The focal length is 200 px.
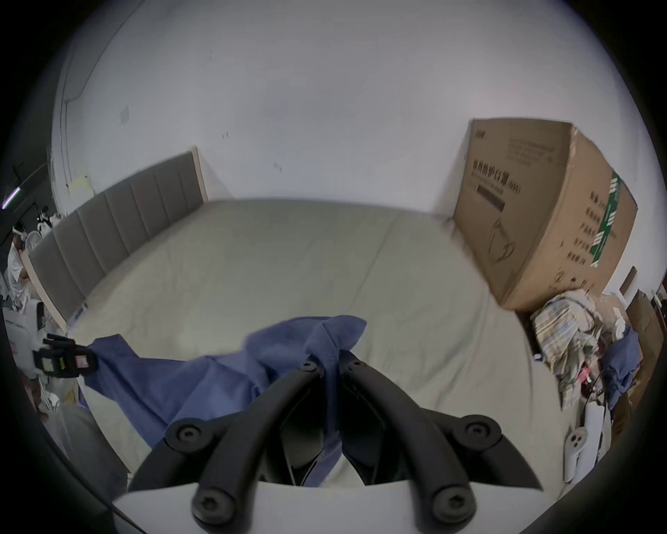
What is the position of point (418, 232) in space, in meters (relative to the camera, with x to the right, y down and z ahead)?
(0.328, -0.136, 0.712)

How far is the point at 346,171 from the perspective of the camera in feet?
2.874

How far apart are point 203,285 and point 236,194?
83.0 cm

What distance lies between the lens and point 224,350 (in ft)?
1.075

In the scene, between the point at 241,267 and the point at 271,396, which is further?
the point at 241,267

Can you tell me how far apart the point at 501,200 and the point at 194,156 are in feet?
5.136

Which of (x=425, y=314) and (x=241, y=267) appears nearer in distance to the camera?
(x=425, y=314)

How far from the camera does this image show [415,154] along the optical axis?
2.471 feet

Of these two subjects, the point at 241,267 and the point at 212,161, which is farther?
the point at 212,161

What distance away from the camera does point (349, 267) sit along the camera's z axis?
0.534m

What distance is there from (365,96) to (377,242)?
0.663 meters

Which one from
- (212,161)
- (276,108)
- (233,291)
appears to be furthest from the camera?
(212,161)

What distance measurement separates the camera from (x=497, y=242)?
46.1cm

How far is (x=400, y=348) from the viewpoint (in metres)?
0.341

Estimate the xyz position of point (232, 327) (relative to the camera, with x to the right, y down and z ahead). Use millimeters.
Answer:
(-214, 127, 373)

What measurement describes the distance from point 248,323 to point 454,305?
47.8cm

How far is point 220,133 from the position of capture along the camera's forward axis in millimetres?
850

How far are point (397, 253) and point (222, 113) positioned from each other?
118.4 cm

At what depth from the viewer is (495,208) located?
1.569 feet

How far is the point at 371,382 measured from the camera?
73 millimetres

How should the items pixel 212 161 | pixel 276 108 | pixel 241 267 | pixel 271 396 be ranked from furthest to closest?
pixel 212 161 → pixel 276 108 → pixel 241 267 → pixel 271 396

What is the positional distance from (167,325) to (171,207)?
87.2 cm

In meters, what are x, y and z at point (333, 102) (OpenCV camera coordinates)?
(-0.001, -0.742, 0.683)
